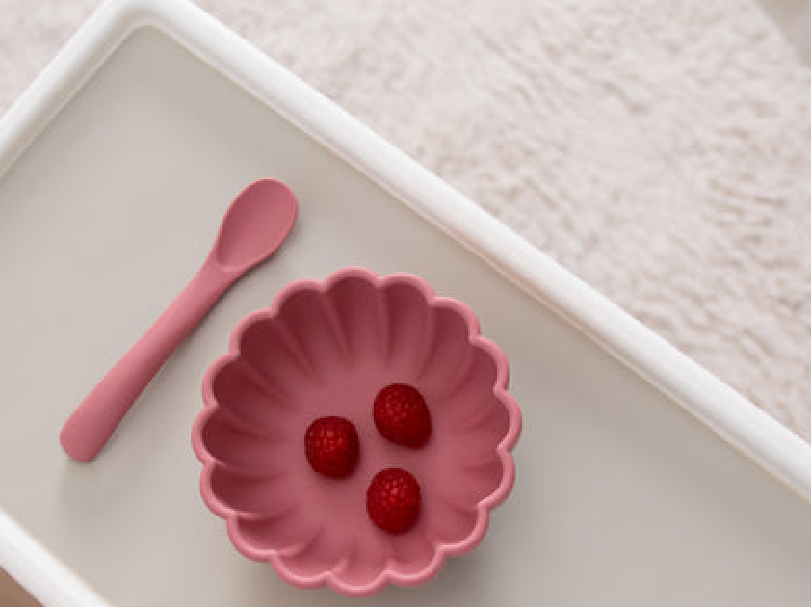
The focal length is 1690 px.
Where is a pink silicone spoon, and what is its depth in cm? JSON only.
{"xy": [183, 313], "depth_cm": 73.1}
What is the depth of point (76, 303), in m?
0.749
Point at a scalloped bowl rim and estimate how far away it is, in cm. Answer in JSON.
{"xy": [388, 567], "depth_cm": 68.1}
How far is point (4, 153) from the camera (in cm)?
75.8
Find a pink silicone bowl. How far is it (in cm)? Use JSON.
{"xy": [347, 380], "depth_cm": 72.2}
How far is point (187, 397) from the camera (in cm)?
73.4
